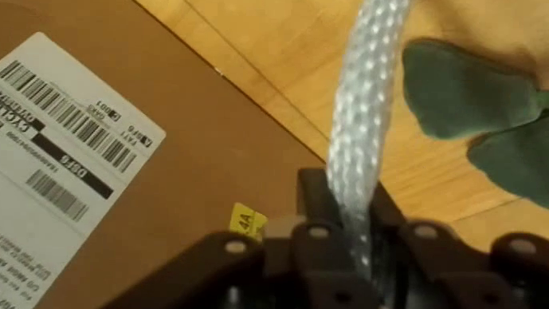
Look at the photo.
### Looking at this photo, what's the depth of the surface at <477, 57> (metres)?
The depth is 0.336 meters.

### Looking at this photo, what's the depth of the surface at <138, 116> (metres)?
The depth is 0.361 meters.

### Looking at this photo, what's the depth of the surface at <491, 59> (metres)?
The depth is 0.345 meters.

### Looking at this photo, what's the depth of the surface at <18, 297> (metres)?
The depth is 0.273 meters.

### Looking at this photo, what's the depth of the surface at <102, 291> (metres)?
The depth is 0.298 meters.

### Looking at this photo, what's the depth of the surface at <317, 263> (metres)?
The depth is 0.118 meters.

